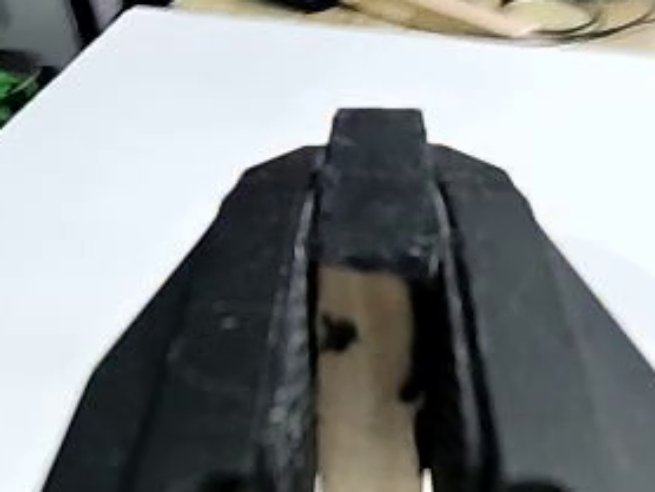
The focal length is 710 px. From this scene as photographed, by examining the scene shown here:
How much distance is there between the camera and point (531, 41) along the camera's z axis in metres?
0.464

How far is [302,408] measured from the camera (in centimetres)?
6.8

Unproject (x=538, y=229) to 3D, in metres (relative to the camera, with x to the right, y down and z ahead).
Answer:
(0.022, -0.002, 0.074)

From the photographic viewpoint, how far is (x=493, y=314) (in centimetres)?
6.4

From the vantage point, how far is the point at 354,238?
0.071 metres

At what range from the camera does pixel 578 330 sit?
0.063m

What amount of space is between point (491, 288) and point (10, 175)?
1.213 feet

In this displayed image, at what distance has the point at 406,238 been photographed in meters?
0.071

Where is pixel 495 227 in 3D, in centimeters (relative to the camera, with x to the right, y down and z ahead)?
(1.8, -0.2, 7.4)

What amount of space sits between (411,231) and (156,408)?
28 millimetres

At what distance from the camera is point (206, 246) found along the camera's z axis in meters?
0.075

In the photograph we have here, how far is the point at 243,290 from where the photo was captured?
7.0 cm

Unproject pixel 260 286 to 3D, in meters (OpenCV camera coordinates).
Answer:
(-0.006, 0.004, 0.070)

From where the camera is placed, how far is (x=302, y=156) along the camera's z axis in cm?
8.8
